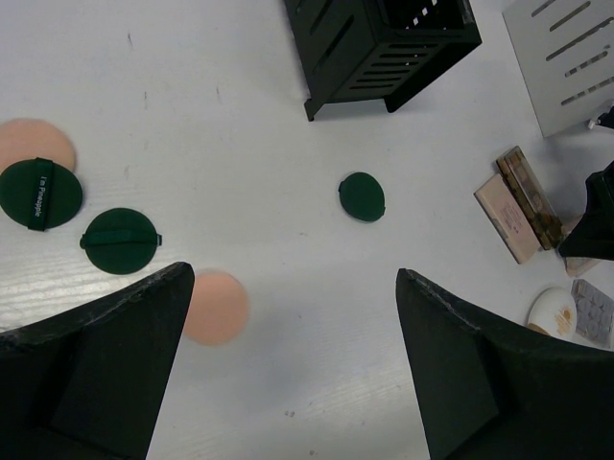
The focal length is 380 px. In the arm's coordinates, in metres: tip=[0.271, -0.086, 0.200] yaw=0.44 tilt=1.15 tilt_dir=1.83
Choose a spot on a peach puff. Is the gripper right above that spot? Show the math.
Peach puff: pixel (213, 307)
Spot straight below the gripper: (219, 298)
Error right in the picture: about -0.004 m
Error up in the picture: about -0.007 m
Picture right, in the arm's axes = (cos(yaw), sin(yaw)) = (cos(0.44), sin(0.44)) = (0.905, 0.426)
Picture up, in the arm's axes = (-sin(yaw), cos(yaw)) = (-0.426, 0.905)
Move = error right * picture right + error up * picture up = -0.004 * (0.905, 0.426) + (-0.007) * (-0.426, 0.905) = (-0.001, -0.008) m
New position = tip + move = (0.271, -0.086) + (-0.001, -0.008) = (0.270, -0.094) m
Distance to move = sqrt((-0.001)^2 + (-0.008)^2) = 0.008 m
Lined up (within 0.02 m)? 0.008 < 0.02, so yes
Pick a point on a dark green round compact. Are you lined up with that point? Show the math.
Dark green round compact: pixel (362, 196)
Spot straight below the gripper: (219, 298)
Error right in the picture: about 0.137 m
Error up in the picture: about 0.106 m
Picture right, in the arm's axes = (cos(yaw), sin(yaw)) = (cos(0.44), sin(0.44)) = (0.905, 0.426)
Picture up, in the arm's axes = (-sin(yaw), cos(yaw)) = (-0.426, 0.905)
Move = error right * picture right + error up * picture up = 0.137 * (0.905, 0.426) + 0.106 * (-0.426, 0.905) = (0.079, 0.154) m
New position = tip + move = (0.271, -0.086) + (0.079, 0.154) = (0.350, 0.068) m
Distance to move = sqrt(0.079^2 + 0.154^2) = 0.173 m
Lined up (within 0.02 m)? 0.173 >= 0.02, so no
